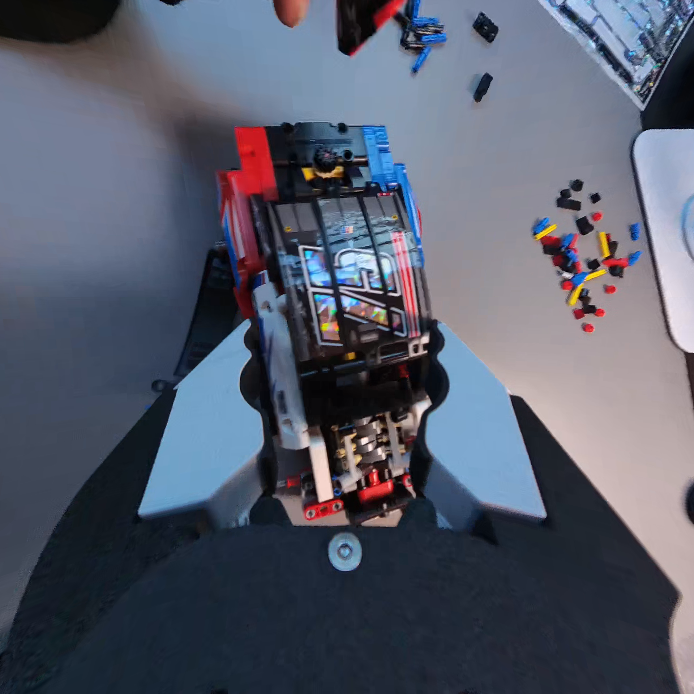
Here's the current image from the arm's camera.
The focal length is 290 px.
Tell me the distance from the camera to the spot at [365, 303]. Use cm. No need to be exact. About 14 centimetres.
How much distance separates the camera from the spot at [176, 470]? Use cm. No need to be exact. Looks like 7 centimetres.
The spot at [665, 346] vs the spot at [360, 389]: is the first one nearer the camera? no
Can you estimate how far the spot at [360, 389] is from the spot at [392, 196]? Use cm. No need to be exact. The distance is about 11 centimetres.
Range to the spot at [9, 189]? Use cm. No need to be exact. Around 17 centimetres.
